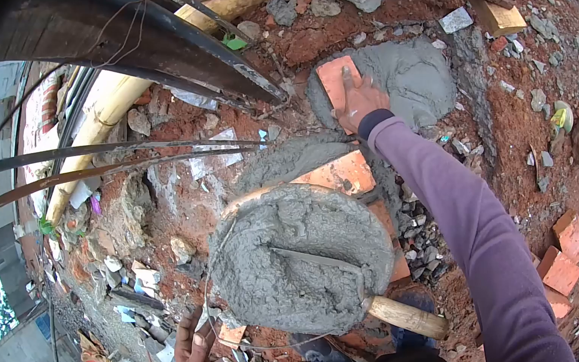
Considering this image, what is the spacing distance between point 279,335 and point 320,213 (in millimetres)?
563

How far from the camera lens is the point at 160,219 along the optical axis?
0.722 metres

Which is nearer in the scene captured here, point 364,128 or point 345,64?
point 364,128

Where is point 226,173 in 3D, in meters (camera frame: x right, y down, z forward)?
(-0.175, -0.021, 0.628)

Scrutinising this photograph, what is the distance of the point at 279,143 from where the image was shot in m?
0.562

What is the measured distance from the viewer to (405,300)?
377mm

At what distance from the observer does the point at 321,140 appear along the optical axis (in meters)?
0.486

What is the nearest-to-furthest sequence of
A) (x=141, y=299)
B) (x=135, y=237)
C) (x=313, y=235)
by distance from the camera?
(x=313, y=235) → (x=135, y=237) → (x=141, y=299)

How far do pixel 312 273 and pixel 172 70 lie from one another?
317mm

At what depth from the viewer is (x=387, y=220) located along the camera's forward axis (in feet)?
1.348

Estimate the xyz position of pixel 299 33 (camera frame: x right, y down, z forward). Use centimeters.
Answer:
(1.3, -28.0, 37.7)

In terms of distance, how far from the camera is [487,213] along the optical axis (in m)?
0.194

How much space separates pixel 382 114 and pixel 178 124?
521mm

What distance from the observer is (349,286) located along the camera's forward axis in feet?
1.003

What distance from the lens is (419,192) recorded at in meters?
0.286

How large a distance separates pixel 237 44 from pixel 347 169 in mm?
323

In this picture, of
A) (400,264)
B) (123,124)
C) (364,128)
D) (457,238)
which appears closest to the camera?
(457,238)

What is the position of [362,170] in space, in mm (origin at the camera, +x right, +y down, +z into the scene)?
(130, -20, 403)

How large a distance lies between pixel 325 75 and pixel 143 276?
92.4 cm

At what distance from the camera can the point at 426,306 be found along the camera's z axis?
36.6 cm

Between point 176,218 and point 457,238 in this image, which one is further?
point 176,218

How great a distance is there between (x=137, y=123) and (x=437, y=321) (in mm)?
742

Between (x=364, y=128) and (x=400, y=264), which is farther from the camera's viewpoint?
(x=400, y=264)
